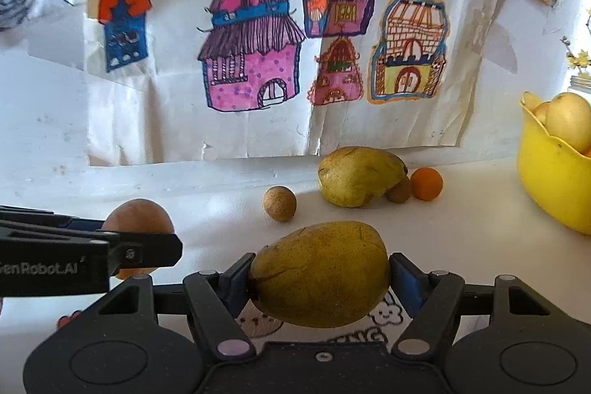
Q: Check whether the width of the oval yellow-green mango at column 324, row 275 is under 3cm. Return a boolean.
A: false
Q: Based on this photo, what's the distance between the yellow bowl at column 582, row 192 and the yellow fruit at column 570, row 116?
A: 7.6cm
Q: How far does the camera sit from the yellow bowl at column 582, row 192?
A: 22.0cm
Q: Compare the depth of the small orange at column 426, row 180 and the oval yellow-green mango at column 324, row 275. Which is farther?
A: the small orange
